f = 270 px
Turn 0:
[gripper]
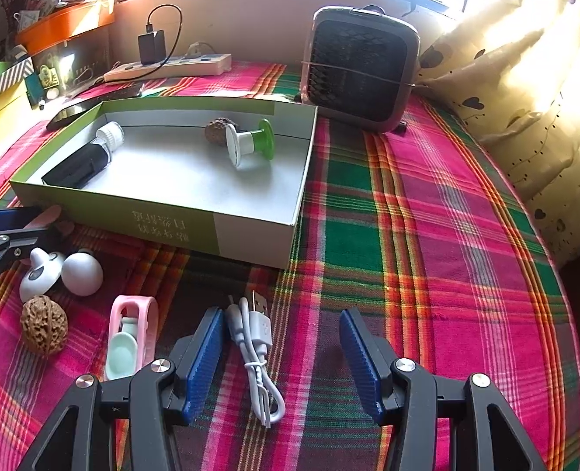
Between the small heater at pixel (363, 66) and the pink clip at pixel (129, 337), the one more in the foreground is the pink clip.
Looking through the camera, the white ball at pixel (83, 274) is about 10.9 cm away.
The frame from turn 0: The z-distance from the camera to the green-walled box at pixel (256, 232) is 12.4 cm.
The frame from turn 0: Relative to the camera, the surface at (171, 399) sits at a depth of 6.2 cm.
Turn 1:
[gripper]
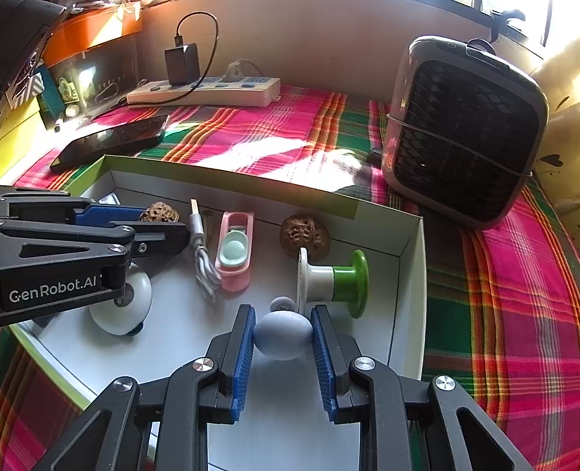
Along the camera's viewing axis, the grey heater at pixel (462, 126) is 13.9 cm out.
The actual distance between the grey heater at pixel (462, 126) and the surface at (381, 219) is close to 8.9 cm.
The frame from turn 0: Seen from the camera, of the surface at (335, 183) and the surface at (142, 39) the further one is the surface at (142, 39).
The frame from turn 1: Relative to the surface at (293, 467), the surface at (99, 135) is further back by 18.8 cm.
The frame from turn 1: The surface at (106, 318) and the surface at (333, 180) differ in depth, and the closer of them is the surface at (106, 318).
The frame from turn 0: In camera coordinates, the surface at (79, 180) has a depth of 16.7 cm.
